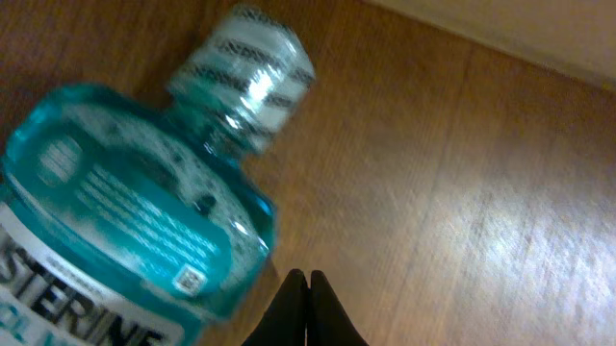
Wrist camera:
Q1. which one is more distant the surface at (492, 91) or the surface at (217, 125)
A1. The surface at (492, 91).

Q2. If you measured from the camera, would the surface at (26, 279) or the surface at (458, 38) be closer?
A2. The surface at (26, 279).

Q3. How far does the camera sit from the surface at (461, 284)?
A3. Around 0.120m.

Q4. How far is the surface at (89, 301) from where the picture was taken?
A4. Around 0.076m.

Q5. depth from camera for the surface at (561, 316)
A5. Around 0.122m.

Q6. How far is the surface at (561, 316) from the surface at (461, 284)?
A6. Around 0.043m.

